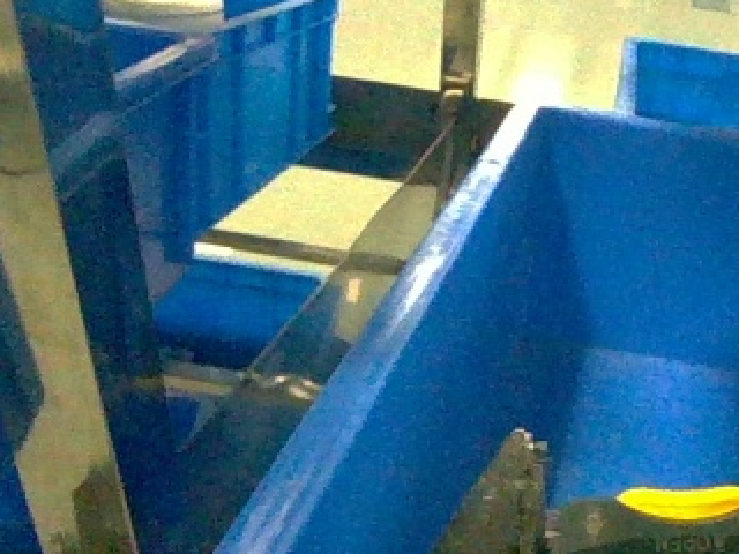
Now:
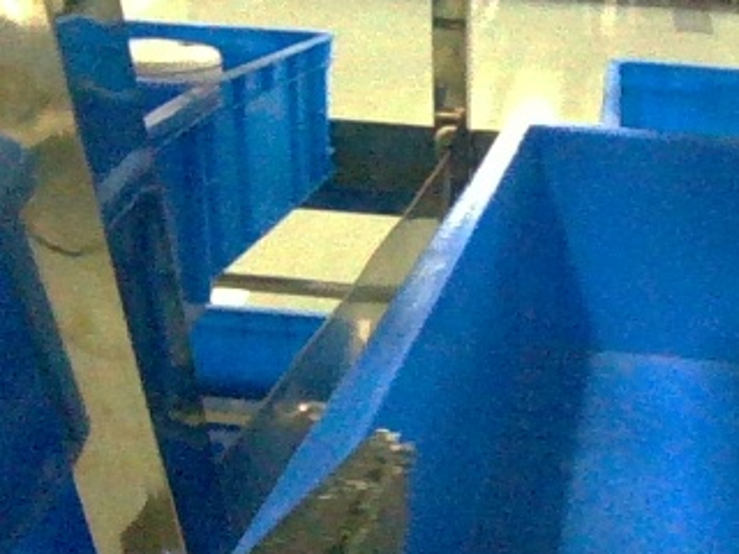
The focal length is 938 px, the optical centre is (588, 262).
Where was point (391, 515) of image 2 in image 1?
on the gripper
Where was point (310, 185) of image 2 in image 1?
[307, 144]
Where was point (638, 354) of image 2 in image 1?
[635, 353]
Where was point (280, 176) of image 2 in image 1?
[276, 134]
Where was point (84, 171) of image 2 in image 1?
[37, 137]
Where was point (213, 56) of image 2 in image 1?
[215, 1]
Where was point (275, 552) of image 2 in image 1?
on the gripper
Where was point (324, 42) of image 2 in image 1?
out of view
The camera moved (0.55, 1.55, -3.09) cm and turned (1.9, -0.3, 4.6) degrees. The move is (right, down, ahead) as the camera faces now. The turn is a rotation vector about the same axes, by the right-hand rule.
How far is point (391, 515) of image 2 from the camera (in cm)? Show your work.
In image 1: it moves with the camera, so can't triangulate
Estimated depth ≈ 9.6 cm
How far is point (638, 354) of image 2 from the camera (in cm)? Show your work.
In image 1: (635, 353)
Lens distortion: small
With the camera's turn undone = (635, 353) rotated by (-1.9, 0.3, -4.6) degrees = (649, 380)
Shift in y = 380 − 354 = 26 px
Pixels from centre = 380 − 262 = 118 px
Depth = (focal length × move down − pixels from centre × move ahead) / shift = (938 × 1.55 − 118 × (-3.09)) / 26 = (1453.9 − (-364.62)) / 26 = 1818.52 / 26 = 69.9 cm
